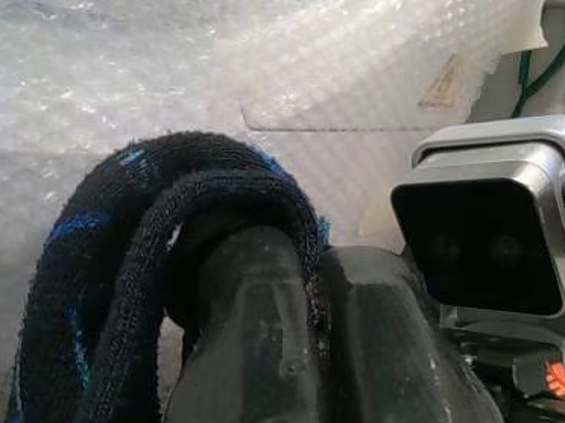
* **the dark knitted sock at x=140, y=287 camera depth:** 8 centimeters
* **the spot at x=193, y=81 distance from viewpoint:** 23 centimeters
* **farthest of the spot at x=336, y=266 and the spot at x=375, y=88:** the spot at x=375, y=88
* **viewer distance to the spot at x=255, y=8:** 24 centimeters
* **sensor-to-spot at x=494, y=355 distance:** 16 centimeters
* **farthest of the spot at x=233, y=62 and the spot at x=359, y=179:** the spot at x=359, y=179
